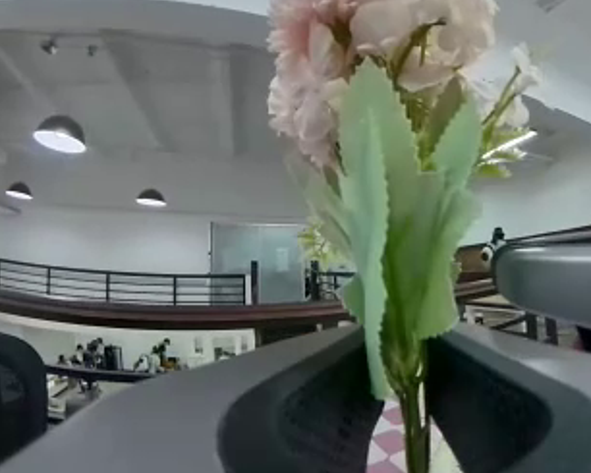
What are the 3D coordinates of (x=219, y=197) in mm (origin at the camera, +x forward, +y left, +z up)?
(5353, 1358, 654)

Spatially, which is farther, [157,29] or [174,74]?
[174,74]

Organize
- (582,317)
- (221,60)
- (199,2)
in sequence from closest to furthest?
(582,317) → (199,2) → (221,60)

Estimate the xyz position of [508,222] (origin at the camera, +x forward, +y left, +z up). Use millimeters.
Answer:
(4624, -4017, 137)

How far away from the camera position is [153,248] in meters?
5.249

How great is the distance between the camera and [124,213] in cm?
518.0

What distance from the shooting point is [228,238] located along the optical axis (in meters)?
5.792

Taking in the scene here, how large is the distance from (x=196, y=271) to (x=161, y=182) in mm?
1610

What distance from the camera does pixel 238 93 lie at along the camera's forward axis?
363.1 centimetres

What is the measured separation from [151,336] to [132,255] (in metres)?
1.930

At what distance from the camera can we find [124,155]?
16.283 feet

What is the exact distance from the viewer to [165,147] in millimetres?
4912

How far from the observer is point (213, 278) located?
550.9 centimetres

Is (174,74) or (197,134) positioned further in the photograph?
(197,134)

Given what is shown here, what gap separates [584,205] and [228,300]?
6393 millimetres

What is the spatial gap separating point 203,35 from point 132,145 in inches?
170.36

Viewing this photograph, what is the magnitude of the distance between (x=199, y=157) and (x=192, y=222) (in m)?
1.150

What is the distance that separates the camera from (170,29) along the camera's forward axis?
1.140 metres

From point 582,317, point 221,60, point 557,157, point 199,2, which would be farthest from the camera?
point 557,157

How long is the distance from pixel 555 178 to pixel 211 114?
579.3 cm

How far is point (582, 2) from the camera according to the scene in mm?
1321

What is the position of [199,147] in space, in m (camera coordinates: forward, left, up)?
(4.963, 1.658, 1.435)
